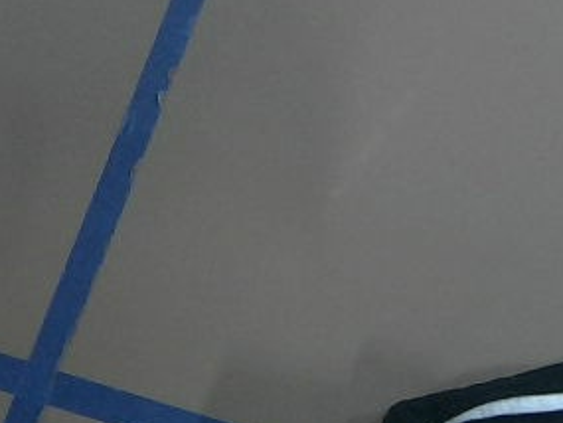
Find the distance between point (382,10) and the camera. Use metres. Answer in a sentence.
The distance between the camera and point (382,10) comes out to 0.300 m.
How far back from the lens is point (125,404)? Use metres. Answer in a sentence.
Measured from the camera, point (125,404) is 0.280 m away.
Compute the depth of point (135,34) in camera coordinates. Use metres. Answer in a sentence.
In camera coordinates, point (135,34) has a depth of 0.297 m.
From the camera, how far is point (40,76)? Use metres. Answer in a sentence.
Relative to the camera, point (40,76) sits at a depth of 0.294 m.
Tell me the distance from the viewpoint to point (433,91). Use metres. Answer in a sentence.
As far as I can tell, point (433,91) is 0.296 m from the camera.
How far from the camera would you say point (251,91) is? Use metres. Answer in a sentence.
Point (251,91) appears at a camera distance of 0.295 m.
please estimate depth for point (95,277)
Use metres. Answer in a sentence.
The distance between the camera and point (95,277) comes out to 0.285 m.
